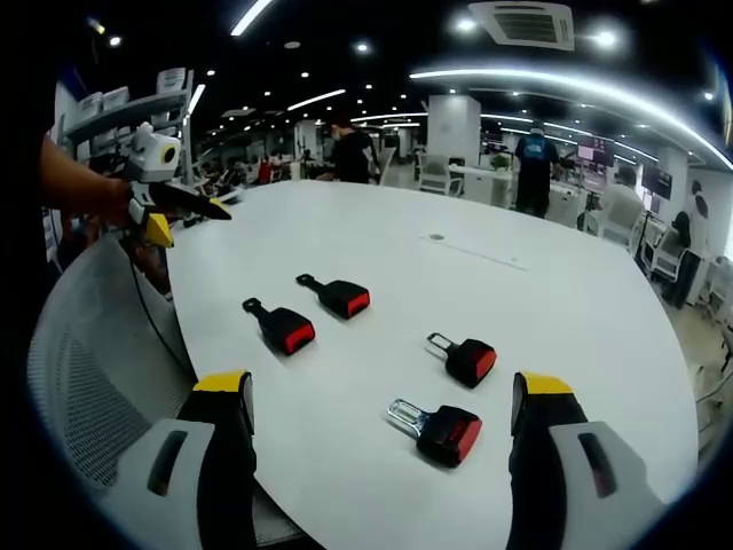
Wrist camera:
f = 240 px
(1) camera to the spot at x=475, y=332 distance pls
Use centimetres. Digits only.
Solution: 32.9
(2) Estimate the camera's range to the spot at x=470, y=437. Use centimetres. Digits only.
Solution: 16.1
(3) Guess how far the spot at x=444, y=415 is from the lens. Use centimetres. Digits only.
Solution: 18.2
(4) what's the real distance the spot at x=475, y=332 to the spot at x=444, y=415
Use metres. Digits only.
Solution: 0.175
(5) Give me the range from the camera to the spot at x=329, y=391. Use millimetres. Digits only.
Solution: 243
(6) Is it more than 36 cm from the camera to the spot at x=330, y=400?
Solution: No
